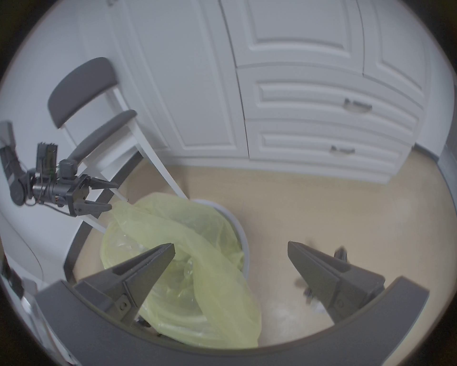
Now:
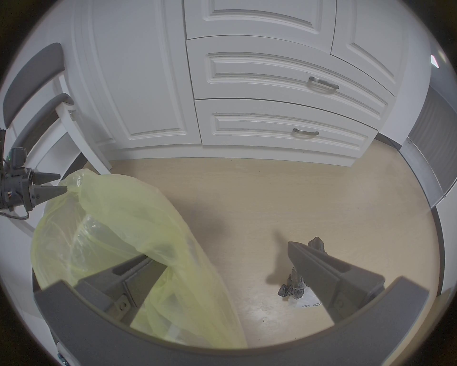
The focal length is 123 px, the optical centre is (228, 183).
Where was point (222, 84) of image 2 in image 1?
[269, 108]
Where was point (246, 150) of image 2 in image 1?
[288, 165]
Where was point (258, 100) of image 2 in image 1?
[300, 122]
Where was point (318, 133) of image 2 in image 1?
[354, 150]
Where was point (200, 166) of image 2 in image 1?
[245, 177]
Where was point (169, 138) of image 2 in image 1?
[220, 151]
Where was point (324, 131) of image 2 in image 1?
[360, 149]
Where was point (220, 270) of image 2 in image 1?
[257, 268]
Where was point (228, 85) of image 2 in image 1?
[274, 109]
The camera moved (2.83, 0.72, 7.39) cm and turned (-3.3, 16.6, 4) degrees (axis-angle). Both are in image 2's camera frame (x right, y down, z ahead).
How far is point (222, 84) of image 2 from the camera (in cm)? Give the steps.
Same point in image 1: (269, 108)
Lens distortion: too large to triangulate
Depth ~ 30.0 cm
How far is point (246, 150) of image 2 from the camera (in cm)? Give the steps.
Same point in image 1: (288, 165)
Lens distortion: small
Corrected for the turn = (288, 165) rotated by (3.3, -16.6, -4) degrees = (247, 157)
Disparity in y = 157 - 150 = 7 px, too small to triangulate
Depth ~ 51.1 cm
